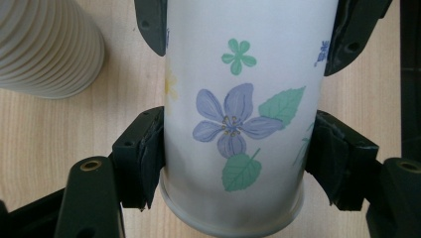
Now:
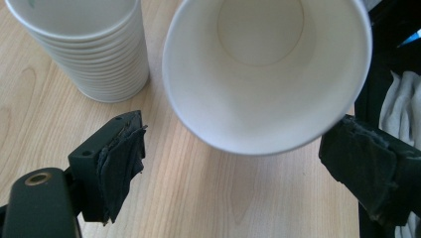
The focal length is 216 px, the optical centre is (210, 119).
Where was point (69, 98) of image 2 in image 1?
[13, 101]
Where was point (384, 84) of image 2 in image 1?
out of view
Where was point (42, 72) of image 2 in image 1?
out of view
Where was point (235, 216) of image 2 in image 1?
hidden
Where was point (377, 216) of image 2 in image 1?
on the gripper
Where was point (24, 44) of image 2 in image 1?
out of view
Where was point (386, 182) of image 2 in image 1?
on the gripper
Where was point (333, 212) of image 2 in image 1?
hidden
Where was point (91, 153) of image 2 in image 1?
on the gripper
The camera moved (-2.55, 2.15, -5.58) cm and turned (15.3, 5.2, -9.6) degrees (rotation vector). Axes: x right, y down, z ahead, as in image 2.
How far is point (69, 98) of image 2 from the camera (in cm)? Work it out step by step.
In image 1: (13, 101)
Lens distortion: small
With the camera's turn undone = (13, 101) rotated by (-15.3, -5.2, 9.6) degrees = (-23, 122)
Disparity in x = -23 − 69 = -92 px
Pixels from centre = -23 − 210 = -233 px
Depth = (focal length × move right − pixels from centre × move ahead) / disparity = (216 × (-2.55) − (-233) × (-5.58)) / (-92) = (-550.8 − 1300.14) / (-92) = -1850.94 / (-92) = 20.1 cm
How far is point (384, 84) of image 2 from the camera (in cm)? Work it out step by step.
In image 1: out of view, so can't triangulate
Depth ≈ 30.3 cm
